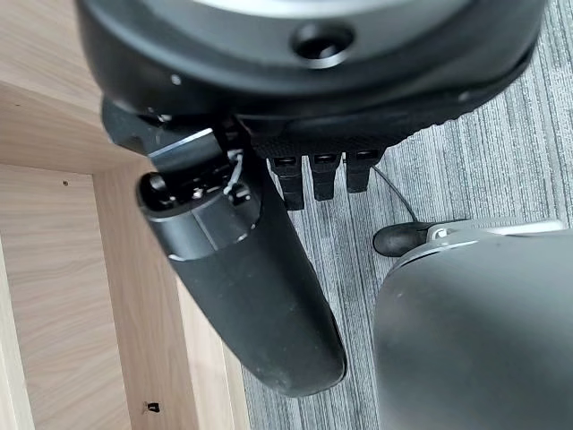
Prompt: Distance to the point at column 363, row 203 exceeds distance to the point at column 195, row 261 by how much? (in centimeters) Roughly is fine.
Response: 55

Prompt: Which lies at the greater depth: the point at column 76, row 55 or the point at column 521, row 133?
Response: point at column 521, row 133

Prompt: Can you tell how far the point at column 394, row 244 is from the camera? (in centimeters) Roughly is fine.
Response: 56

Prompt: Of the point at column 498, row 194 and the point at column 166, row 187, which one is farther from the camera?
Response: point at column 498, row 194

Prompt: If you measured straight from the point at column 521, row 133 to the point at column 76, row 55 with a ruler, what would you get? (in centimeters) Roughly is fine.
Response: 73

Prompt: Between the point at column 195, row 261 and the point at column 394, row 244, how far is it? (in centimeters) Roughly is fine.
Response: 55

